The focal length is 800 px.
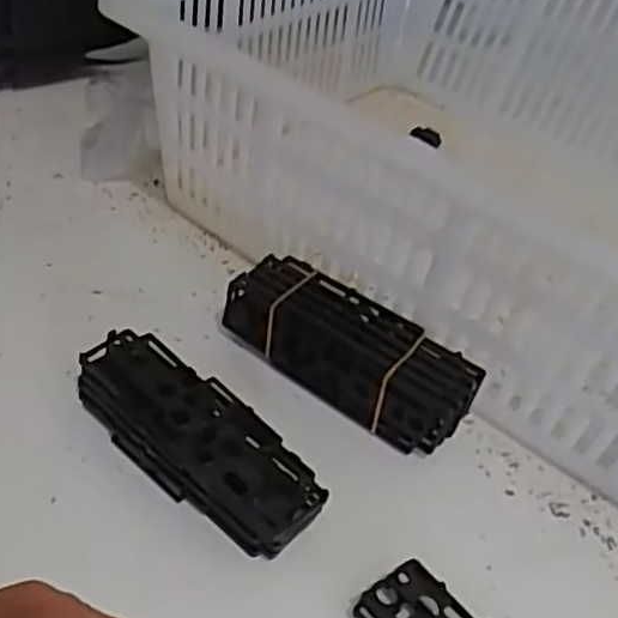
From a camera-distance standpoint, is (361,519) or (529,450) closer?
(361,519)

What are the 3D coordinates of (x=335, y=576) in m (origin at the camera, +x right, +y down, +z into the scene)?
(0.010, 0.116, 0.355)

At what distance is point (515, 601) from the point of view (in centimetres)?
37.1

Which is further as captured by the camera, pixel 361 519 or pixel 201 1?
pixel 201 1

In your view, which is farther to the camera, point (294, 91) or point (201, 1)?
point (201, 1)

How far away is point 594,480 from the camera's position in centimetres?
42.3

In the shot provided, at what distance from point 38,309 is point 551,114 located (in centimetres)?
46.0

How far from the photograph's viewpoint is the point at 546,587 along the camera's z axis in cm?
38.2

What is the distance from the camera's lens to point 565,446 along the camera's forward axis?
0.423 metres

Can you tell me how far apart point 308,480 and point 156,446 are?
0.068m

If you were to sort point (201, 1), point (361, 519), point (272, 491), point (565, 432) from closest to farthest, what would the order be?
1. point (272, 491)
2. point (361, 519)
3. point (565, 432)
4. point (201, 1)

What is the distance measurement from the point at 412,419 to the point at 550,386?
0.066 m

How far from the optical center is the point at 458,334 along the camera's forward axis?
42.9 centimetres

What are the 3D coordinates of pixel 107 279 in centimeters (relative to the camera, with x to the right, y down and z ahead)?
(-12.3, -1.8, 47.0)

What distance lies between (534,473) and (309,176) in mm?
192

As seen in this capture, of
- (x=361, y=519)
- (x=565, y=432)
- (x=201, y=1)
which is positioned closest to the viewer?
(x=361, y=519)

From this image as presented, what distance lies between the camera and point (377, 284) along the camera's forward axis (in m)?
0.447

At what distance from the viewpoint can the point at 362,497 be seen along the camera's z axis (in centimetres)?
39.1

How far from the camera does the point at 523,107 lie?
2.314 feet

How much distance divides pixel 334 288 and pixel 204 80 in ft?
0.449

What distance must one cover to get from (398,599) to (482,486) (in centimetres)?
9.2

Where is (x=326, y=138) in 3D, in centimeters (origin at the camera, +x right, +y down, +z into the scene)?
(0.7, -8.7, 41.2)

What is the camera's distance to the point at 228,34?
0.542 m
